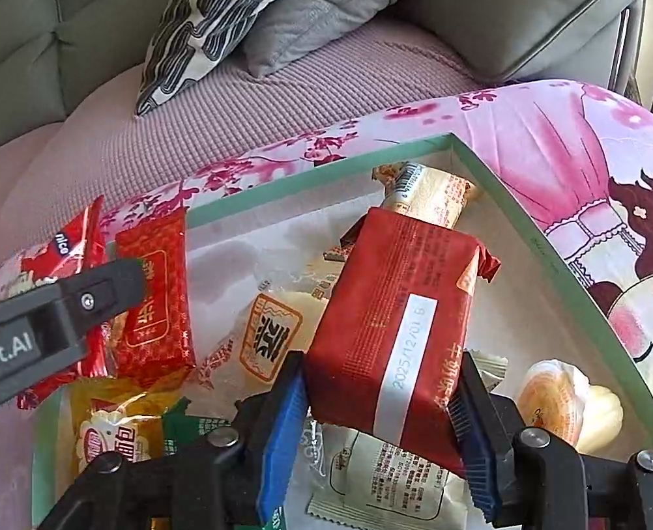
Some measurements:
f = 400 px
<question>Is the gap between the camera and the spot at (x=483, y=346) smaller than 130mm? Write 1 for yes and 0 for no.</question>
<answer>0</answer>
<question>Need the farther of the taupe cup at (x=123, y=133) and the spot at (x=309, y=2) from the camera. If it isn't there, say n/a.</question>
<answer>n/a</answer>
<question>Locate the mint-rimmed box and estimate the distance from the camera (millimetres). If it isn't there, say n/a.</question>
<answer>(x=522, y=226), 194mm</answer>
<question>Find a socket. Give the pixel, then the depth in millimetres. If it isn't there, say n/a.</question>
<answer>n/a</answer>
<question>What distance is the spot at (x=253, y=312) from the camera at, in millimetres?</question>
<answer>158</answer>
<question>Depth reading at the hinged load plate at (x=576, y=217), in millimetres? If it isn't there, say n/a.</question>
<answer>n/a</answer>
